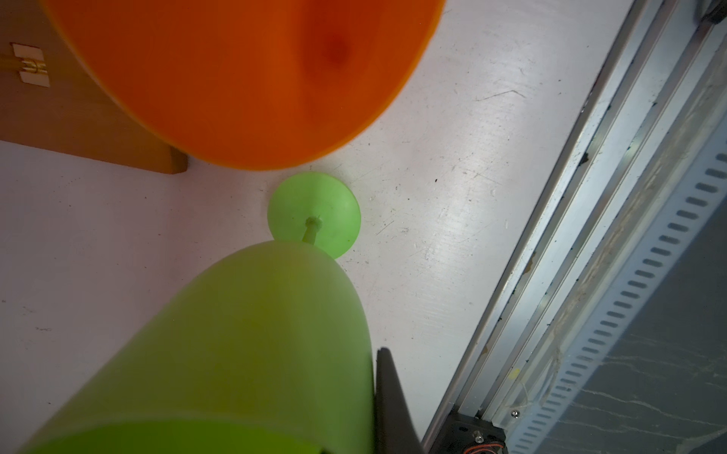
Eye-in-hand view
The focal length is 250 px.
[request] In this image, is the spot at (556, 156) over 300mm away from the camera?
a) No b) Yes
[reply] a
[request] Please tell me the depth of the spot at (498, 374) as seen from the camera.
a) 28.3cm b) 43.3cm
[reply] a
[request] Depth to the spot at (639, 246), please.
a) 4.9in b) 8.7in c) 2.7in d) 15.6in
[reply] b
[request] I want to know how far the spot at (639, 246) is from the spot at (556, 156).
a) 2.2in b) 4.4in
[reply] b
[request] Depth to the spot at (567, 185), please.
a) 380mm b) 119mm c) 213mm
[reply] c
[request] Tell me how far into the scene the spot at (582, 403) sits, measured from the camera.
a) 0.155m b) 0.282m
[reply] b
